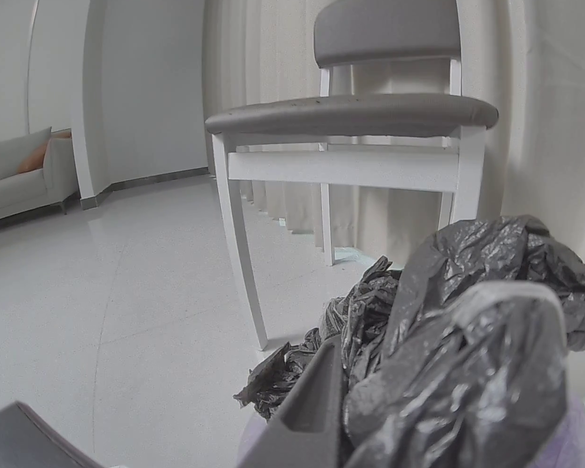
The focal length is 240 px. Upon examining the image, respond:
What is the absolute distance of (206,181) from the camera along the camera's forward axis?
8.033 feet

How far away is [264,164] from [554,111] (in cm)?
40.1

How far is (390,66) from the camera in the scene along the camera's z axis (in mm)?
500

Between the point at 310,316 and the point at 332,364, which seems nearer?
the point at 332,364

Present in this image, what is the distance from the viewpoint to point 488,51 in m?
0.261

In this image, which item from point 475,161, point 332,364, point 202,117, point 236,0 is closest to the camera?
point 332,364

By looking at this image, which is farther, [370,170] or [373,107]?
[370,170]

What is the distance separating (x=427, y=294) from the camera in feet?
0.207

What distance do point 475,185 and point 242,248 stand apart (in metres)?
0.354

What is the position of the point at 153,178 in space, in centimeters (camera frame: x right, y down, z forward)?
(-160.6, -59.1, 264.4)

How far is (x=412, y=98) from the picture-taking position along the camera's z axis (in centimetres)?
18.5

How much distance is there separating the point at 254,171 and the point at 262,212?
1039mm

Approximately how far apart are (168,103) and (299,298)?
2.803m

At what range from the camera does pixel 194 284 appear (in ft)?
2.480

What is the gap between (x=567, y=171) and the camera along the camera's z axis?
0.624 ft

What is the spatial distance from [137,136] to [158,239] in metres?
2.007

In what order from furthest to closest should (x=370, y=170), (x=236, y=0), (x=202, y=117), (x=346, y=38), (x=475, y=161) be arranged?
1. (x=202, y=117)
2. (x=236, y=0)
3. (x=346, y=38)
4. (x=370, y=170)
5. (x=475, y=161)

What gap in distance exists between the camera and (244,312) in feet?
1.548

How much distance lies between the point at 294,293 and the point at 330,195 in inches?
11.70

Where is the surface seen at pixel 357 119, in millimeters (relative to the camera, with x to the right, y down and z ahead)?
(60, -110, 213)

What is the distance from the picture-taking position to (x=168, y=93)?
240.6 cm

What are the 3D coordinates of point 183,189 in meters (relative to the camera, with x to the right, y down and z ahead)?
(-0.995, -0.383, 2.163)
